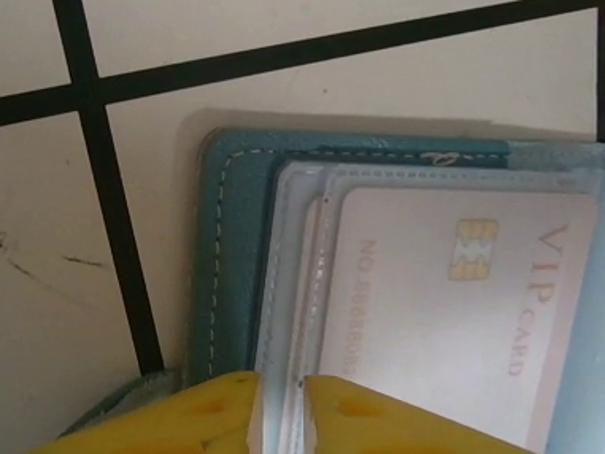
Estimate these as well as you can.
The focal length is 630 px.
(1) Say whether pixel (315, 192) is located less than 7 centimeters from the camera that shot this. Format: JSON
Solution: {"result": false}
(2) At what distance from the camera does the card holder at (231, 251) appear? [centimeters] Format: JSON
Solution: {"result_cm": 9.9}
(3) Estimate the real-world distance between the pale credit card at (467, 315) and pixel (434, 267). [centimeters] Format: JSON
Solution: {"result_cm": 1.3}
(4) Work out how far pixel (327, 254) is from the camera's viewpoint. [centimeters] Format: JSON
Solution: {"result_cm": 10.1}
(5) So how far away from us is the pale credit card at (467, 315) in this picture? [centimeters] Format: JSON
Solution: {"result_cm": 11.6}
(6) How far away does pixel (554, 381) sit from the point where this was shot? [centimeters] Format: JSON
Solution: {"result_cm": 12.4}
